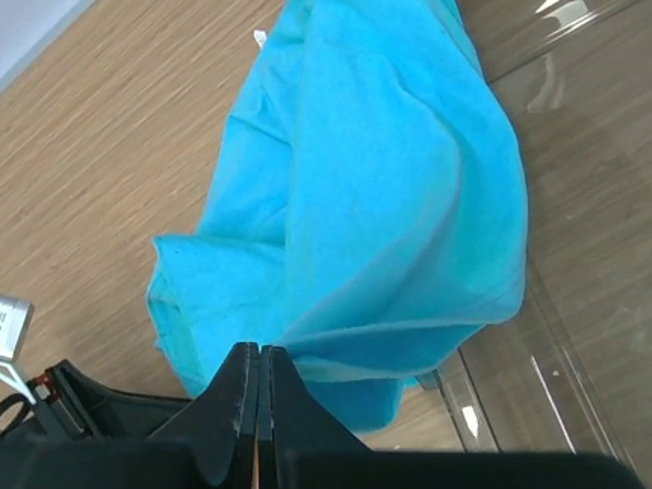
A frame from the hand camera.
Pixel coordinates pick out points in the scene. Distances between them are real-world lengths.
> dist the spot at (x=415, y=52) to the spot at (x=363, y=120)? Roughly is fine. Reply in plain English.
A straight line from the spot at (x=415, y=52) to the spot at (x=363, y=120) would be 5 centimeters long.
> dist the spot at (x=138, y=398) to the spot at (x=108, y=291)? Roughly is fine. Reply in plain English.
A straight line from the spot at (x=138, y=398) to the spot at (x=108, y=291) would be 16 centimeters long.
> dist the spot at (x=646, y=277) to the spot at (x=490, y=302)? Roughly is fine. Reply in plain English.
A straight line from the spot at (x=646, y=277) to the spot at (x=490, y=302) would be 12 centimeters long.
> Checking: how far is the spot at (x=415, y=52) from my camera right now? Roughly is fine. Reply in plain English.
The spot at (x=415, y=52) sits 36 centimeters from the camera.
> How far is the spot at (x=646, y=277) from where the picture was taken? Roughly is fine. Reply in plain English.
The spot at (x=646, y=277) appears at a camera distance of 36 centimeters.
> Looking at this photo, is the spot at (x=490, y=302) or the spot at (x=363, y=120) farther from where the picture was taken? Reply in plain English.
From the camera's viewpoint, the farther of the spot at (x=490, y=302) and the spot at (x=363, y=120) is the spot at (x=363, y=120).
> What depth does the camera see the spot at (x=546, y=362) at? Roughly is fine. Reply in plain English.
The spot at (x=546, y=362) sits 37 centimeters from the camera.
